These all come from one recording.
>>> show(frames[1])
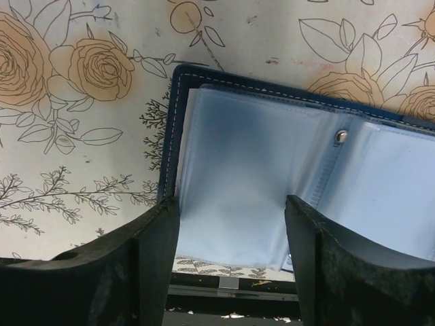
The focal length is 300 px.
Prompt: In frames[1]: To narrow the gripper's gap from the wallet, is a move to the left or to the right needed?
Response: right

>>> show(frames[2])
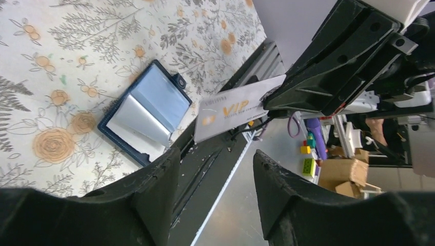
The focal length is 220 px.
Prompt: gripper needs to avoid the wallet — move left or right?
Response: right

